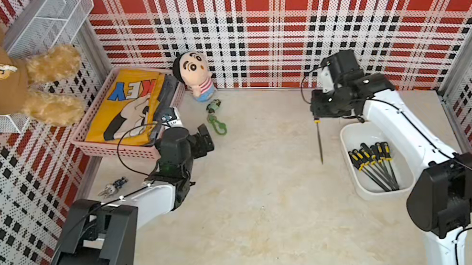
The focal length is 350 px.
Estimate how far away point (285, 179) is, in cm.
102.0
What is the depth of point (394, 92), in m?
0.664
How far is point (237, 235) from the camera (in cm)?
90.9
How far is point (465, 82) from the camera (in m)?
1.182
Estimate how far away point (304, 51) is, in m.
1.180
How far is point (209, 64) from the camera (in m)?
1.213
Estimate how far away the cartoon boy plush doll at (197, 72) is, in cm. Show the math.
Edges: (178, 54), (216, 91)
Actual size: about 17.4 cm
Size in the image = sqrt((216 - 178)^2 + (91 - 54)^2) = 53 px
Distance from the camera = focal length * actual size / size in the image = 350 * 17.4 / 53 = 114.9 cm
